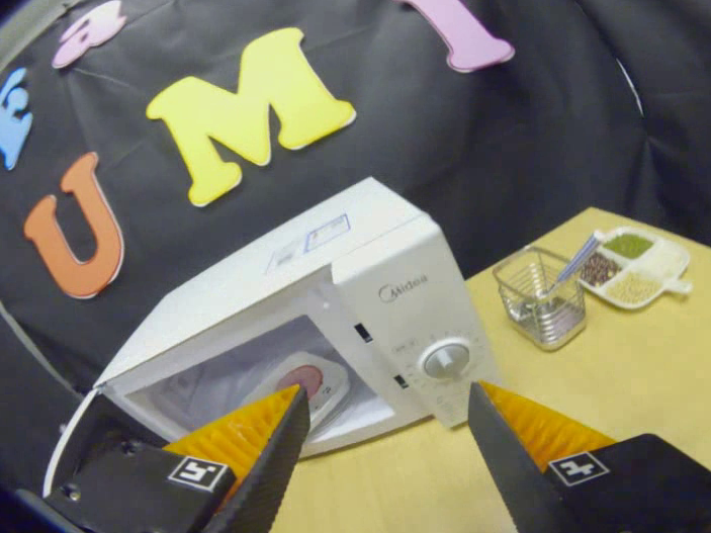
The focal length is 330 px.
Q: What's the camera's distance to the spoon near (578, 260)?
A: 28.4 cm or so.
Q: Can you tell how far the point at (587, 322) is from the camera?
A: The depth is 33.2 cm.
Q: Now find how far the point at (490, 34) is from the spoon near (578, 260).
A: Around 59.5 cm.
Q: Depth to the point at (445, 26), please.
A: I'd estimate 47.4 cm.
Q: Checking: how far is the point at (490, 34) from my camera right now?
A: 47.7 cm from the camera.
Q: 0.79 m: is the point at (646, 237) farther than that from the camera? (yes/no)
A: No.
